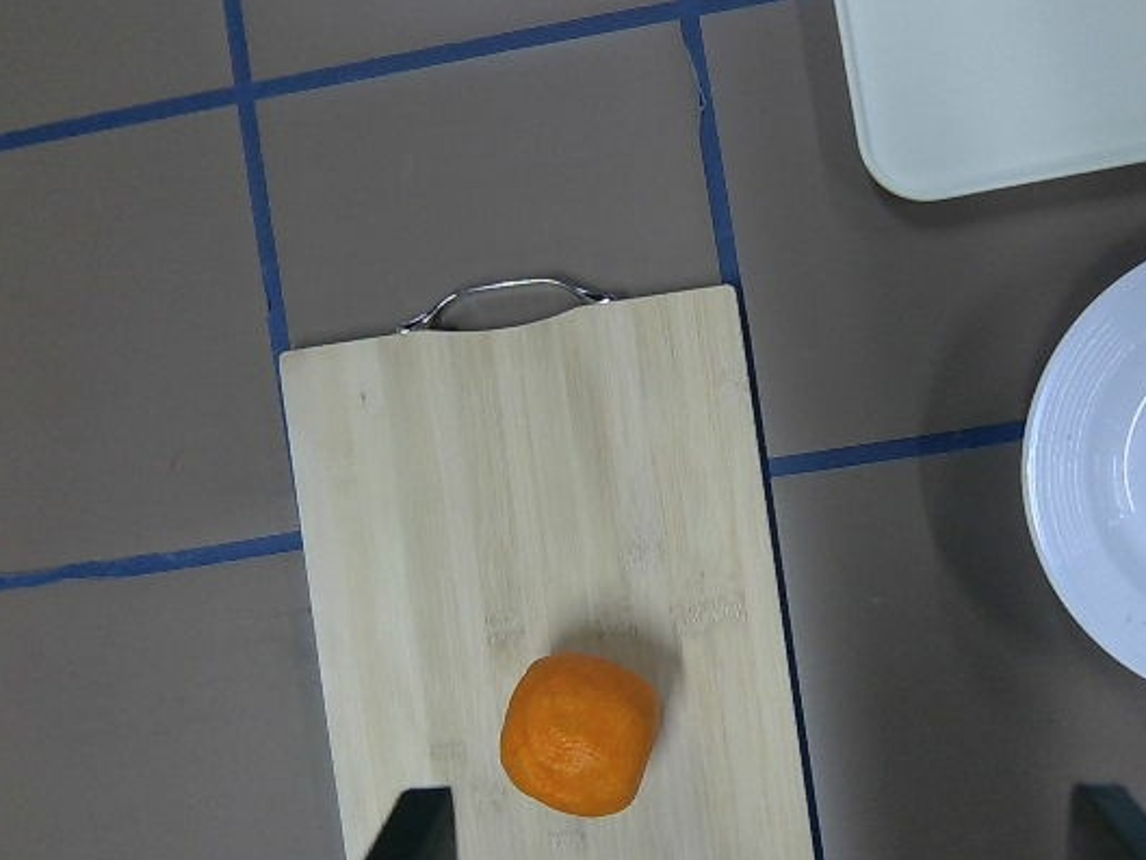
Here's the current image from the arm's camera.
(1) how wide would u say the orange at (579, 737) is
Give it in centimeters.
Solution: 7 centimeters.
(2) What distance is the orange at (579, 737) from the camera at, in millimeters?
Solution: 445 millimeters.
